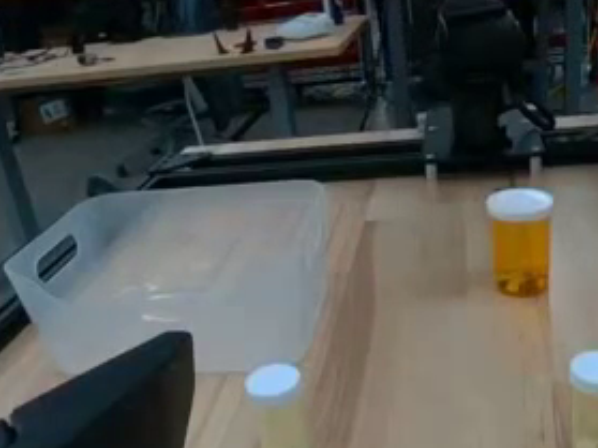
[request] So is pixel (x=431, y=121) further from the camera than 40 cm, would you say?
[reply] yep
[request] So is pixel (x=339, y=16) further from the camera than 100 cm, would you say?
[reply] yep
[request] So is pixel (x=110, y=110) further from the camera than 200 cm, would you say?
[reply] yep
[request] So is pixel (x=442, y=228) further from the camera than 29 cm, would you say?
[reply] yep
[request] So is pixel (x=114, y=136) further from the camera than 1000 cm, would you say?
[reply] nope
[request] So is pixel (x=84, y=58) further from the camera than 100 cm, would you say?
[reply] yep
